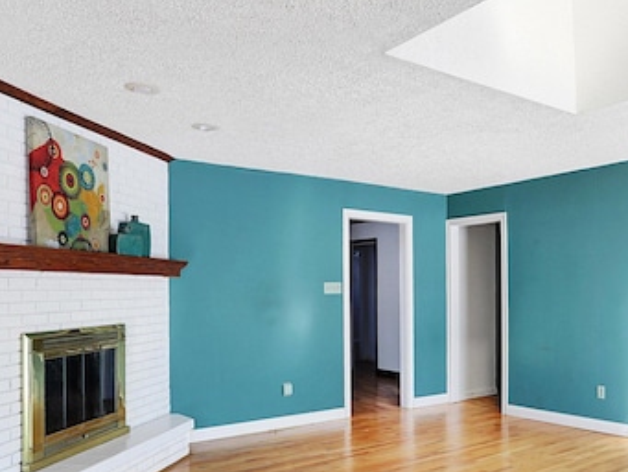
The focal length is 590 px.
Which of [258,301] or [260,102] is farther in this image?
[258,301]

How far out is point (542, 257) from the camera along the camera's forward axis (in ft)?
19.0

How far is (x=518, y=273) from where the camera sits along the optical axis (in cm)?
603

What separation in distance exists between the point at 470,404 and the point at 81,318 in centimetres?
434

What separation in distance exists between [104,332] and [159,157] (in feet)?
5.20

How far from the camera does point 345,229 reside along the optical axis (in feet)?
20.2

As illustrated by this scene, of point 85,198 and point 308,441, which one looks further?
point 308,441

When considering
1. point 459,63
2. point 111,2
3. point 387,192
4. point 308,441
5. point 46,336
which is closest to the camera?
point 111,2

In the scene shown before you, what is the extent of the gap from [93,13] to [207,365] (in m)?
3.31

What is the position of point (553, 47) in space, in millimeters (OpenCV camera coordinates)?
(1485, -1159, 3605)

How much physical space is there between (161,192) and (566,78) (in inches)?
130

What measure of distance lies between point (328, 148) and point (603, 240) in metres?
2.71

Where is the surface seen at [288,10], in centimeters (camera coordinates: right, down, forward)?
(-9, -91, 253)

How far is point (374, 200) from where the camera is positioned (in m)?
6.35

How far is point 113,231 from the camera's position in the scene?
14.9 feet

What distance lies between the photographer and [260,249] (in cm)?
562

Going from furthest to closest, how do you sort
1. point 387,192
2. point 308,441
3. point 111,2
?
point 387,192 > point 308,441 > point 111,2

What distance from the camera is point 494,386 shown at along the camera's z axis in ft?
23.6

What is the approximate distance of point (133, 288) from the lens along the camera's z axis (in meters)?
4.70

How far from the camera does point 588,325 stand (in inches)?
209

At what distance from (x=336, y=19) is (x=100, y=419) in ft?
10.1

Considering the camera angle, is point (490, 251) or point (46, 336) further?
point (490, 251)

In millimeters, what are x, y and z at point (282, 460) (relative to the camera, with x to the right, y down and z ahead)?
(-235, 1744, 4507)
